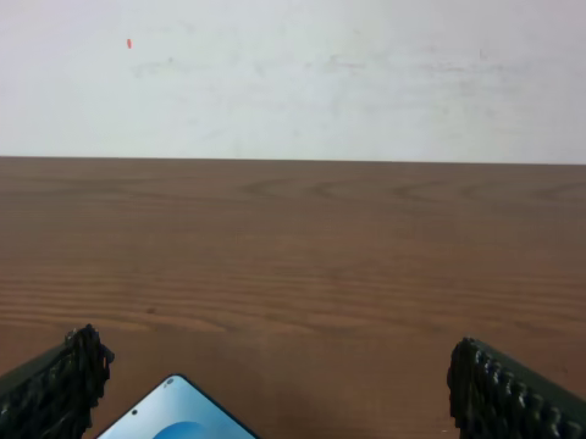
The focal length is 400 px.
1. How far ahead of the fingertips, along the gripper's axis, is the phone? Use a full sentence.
The approach depth from the fingertips to the phone is about 9.9 centimetres.
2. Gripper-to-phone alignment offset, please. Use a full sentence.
Getting the TCP in line with the phone takes 6.4 centimetres to the left and 14.9 centimetres down.
